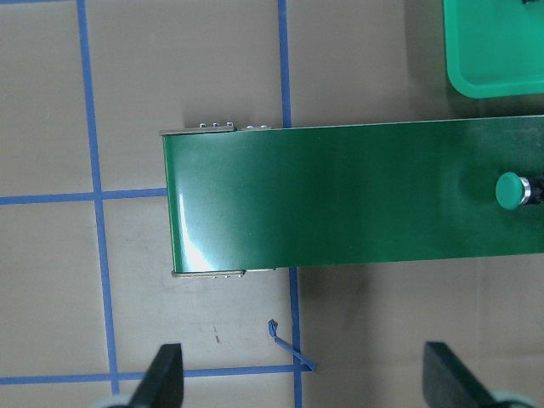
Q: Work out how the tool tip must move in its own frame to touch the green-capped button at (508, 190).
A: right 22.9 centimetres, then up 4.7 centimetres, then forward 24.9 centimetres
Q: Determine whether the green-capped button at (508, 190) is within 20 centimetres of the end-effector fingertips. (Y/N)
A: N
